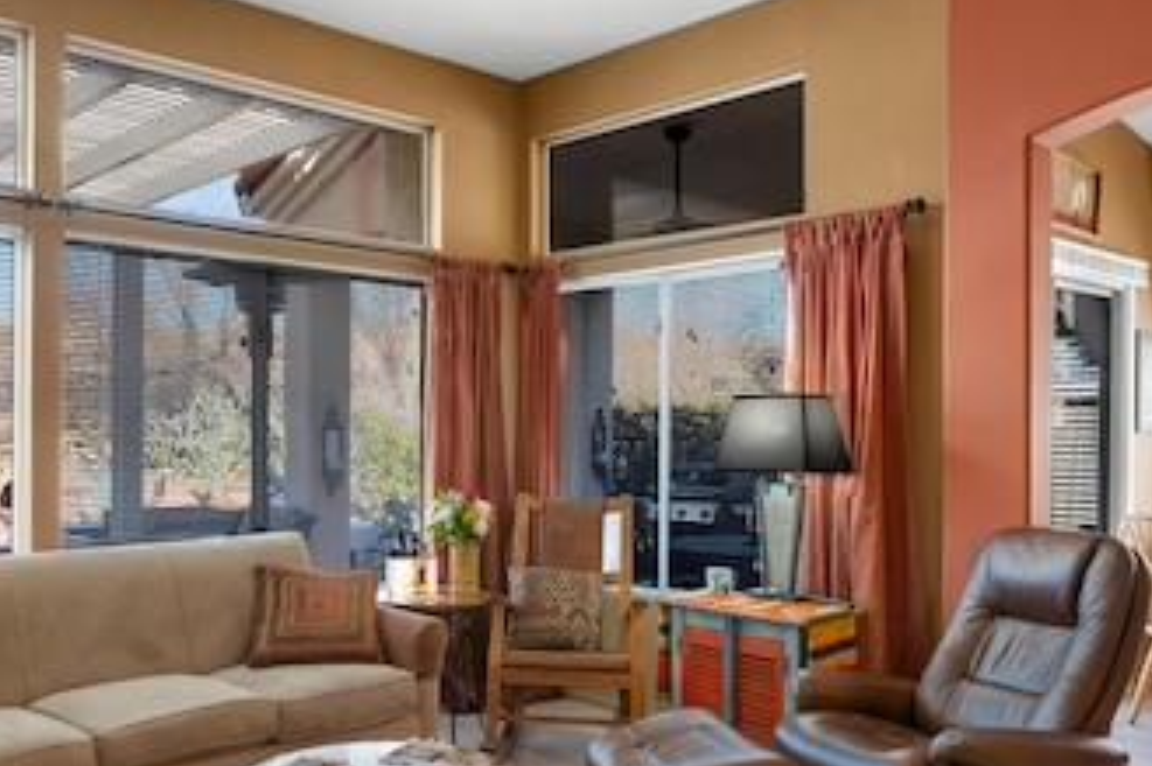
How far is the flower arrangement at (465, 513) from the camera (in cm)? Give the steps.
Edges: (429, 518), (495, 517)
Real size ~ 29.6 cm
Size in pixels = sqrt((495 - 429)**2 + (518 - 517)**2) = 66 px
Focal length ~ 1070 px
Depth = focal length * real size / size in pixels = 1070 * 29.6 / 66 = 479.9 cm
